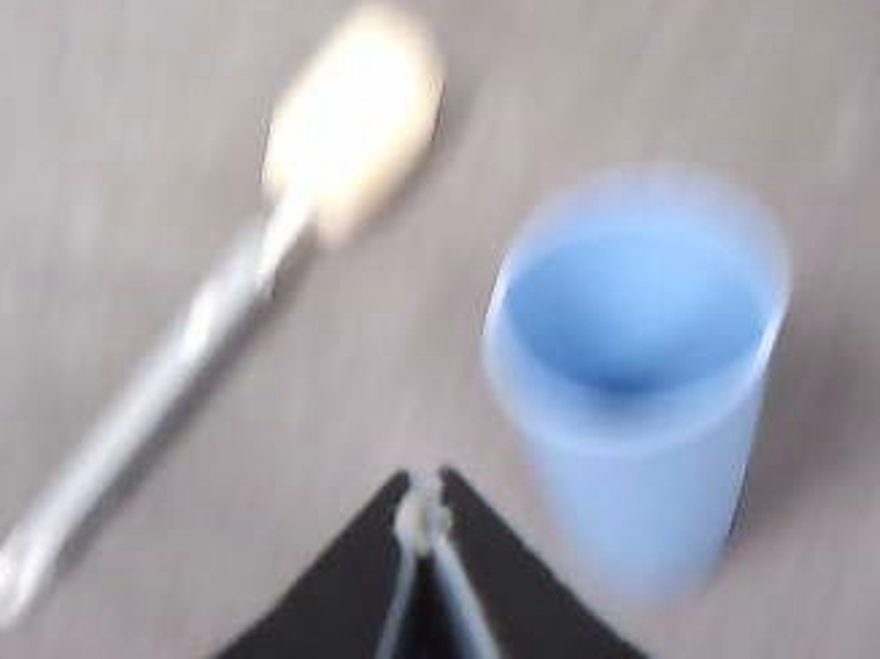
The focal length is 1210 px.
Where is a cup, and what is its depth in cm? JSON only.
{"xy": [641, 290], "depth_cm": 37.6}
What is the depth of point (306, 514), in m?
0.443
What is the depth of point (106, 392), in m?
0.499
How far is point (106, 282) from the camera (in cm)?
54.1
